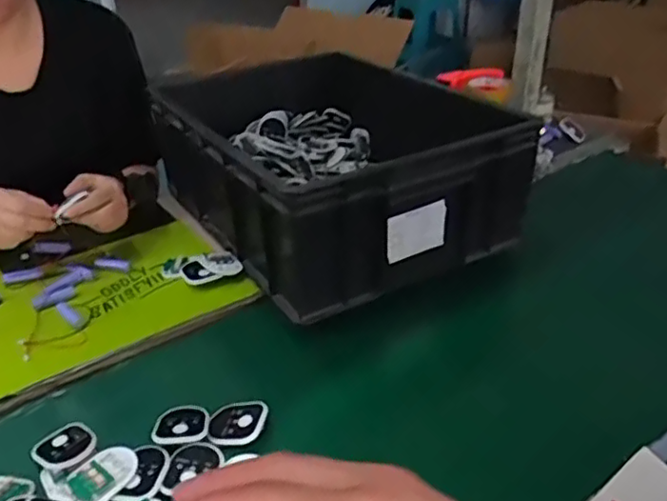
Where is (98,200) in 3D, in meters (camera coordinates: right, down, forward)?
(-0.304, -0.065, 0.815)

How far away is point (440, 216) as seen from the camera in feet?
2.48

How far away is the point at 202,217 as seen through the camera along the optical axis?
94.6 centimetres

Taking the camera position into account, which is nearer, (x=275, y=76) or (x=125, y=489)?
(x=125, y=489)

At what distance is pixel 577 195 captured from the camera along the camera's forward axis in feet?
3.68

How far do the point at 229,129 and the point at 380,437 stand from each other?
670mm

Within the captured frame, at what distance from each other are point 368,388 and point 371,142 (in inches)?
19.73

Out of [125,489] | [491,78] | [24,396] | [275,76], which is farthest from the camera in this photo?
[491,78]

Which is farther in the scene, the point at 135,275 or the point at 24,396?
the point at 135,275

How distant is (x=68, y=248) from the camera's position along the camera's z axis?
0.87 meters

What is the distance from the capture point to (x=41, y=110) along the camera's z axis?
93.4cm

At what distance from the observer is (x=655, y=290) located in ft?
3.88

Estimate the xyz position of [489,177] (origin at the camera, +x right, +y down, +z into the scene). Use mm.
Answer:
(177, -83, 738)

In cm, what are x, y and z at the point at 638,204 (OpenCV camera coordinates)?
(50.9, -7.7, 109.5)

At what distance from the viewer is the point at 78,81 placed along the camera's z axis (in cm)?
96.8

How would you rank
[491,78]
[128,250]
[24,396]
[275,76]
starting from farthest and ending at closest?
[491,78], [275,76], [128,250], [24,396]

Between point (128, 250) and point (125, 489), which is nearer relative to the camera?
point (125, 489)

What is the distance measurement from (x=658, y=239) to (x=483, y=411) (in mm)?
532

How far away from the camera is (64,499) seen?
1.740 ft

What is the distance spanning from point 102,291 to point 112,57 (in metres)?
0.41

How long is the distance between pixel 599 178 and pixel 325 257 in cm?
62.7

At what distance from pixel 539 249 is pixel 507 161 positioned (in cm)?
55.3

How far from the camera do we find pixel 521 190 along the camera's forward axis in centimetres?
80.4
